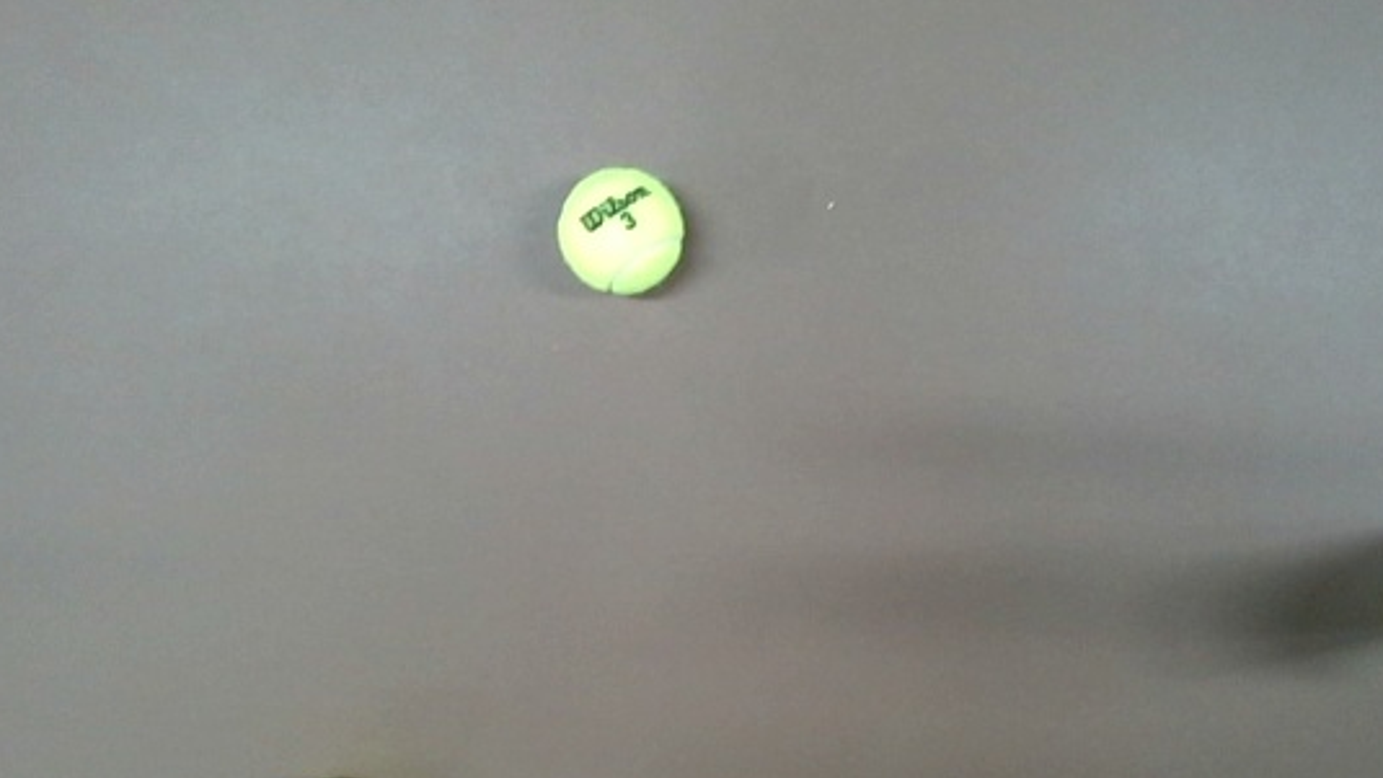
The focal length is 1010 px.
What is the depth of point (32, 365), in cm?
59.6
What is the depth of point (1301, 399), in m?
0.620
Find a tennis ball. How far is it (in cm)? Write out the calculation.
Location: (621, 231)
Edge pixels: (559, 231), (683, 231)
Size in the image = 683 − 559 = 124 px
Actual size ≈ 6.7 cm
Distance from the camera = focal length × actual size ÷ size in the image = 1010 × 6.7 ÷ 124 = 54.6 cm
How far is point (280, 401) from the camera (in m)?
0.604
